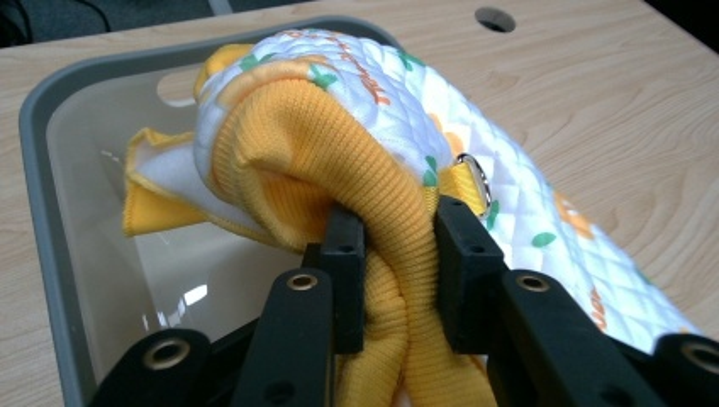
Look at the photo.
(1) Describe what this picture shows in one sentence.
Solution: A black two-fingered gripper holds a yellow ribbed and white quilted patterned fabric item, partly over a grey plastic bin on a light wood-grain table.
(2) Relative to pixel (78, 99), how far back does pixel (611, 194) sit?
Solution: The difference in camera distance, pixel (611, 194) minus pixel (78, 99), is 126 mm.
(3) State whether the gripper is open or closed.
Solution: Partly closed, gripping fabric
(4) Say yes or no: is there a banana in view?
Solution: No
